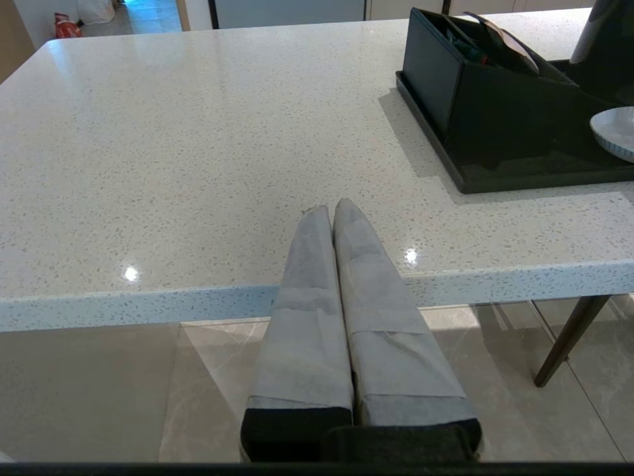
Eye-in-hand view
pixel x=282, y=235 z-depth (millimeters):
345
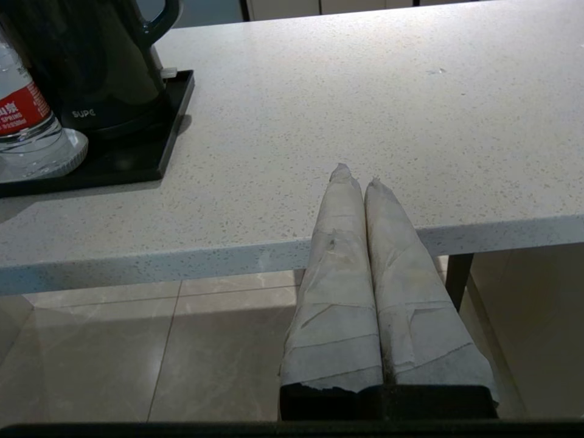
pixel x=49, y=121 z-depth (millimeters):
409
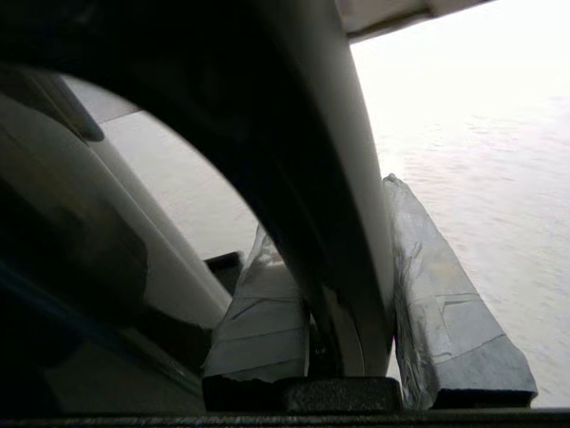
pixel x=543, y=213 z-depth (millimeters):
286
